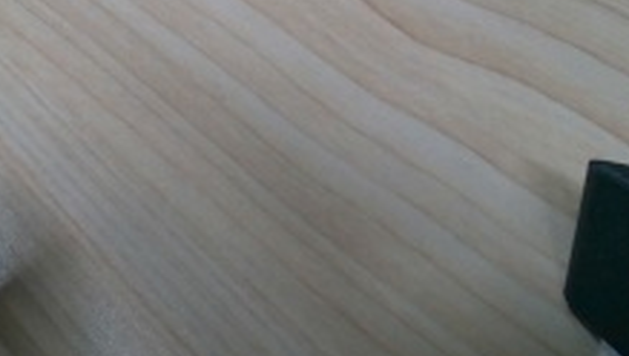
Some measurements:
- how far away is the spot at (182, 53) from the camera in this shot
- It's about 11.9 centimeters away.
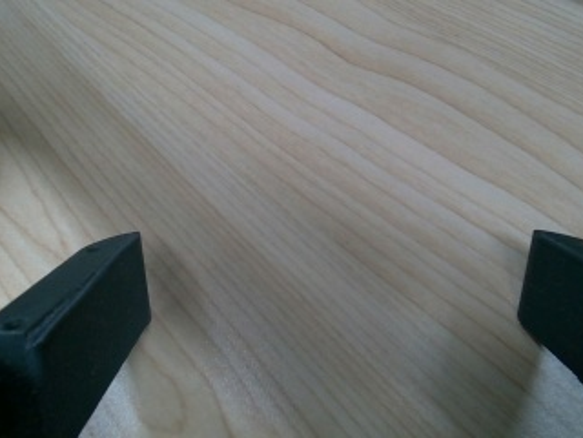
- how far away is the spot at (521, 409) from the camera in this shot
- It's about 9.2 centimeters away.
